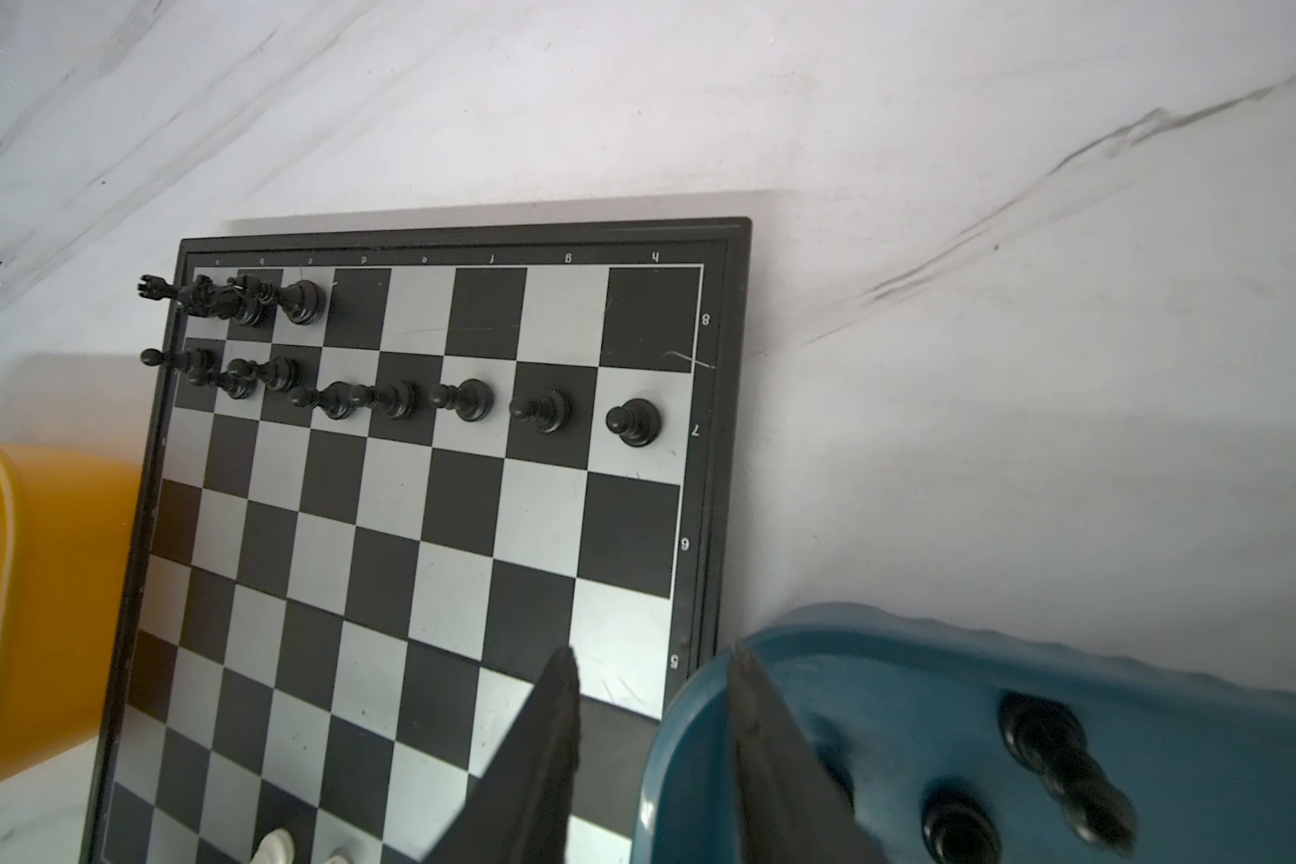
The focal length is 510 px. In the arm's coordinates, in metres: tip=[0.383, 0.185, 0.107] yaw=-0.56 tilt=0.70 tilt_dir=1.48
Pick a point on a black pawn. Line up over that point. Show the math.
Black pawn: at (467, 399)
Spot straight below the gripper: (723, 587)
Gap right in the image ≈ -0.094 m
Gap up in the image ≈ 0.060 m
Image right, in the arm's axes = (cos(yaw), sin(yaw)) = (cos(-0.56), sin(-0.56)) = (0.847, -0.531)
Image up, in the arm's axes = (-sin(yaw), cos(yaw)) = (0.531, 0.847)
Move = gap right × image right + gap up × image up = -0.094 × (0.847, -0.531) + 0.060 × (0.531, 0.847) = (-0.048, 0.101) m
New position = tip + move = (0.383, 0.185) + (-0.048, 0.101) = (0.335, 0.286) m
Distance to move = √((-0.048)² + 0.101²) = 0.112 m
Lined up before moving (within 0.02 m)? 0.112 ≥ 0.02, so no
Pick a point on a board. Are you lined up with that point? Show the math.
Board: at (367, 566)
Spot straight below the gripper: (723, 587)
Gap right in the image ≈ -0.152 m
Gap up in the image ≈ -0.003 m
Image right, in the arm's axes = (cos(yaw), sin(yaw)) = (cos(-0.56), sin(-0.56)) = (0.847, -0.531)
Image up, in the arm's axes = (-sin(yaw), cos(yaw)) = (0.531, 0.847)
Move = gap right × image right + gap up × image up = -0.152 × (0.847, -0.531) + (-0.003) × (0.531, 0.847) = (-0.130, 0.078) m
New position = tip + move = (0.383, 0.185) + (-0.130, 0.078) = (0.253, 0.263) m
Distance to move = √((-0.130)² + 0.078²) = 0.152 m
Lined up (within 0.02 m)? 0.152 ≥ 0.02, so no
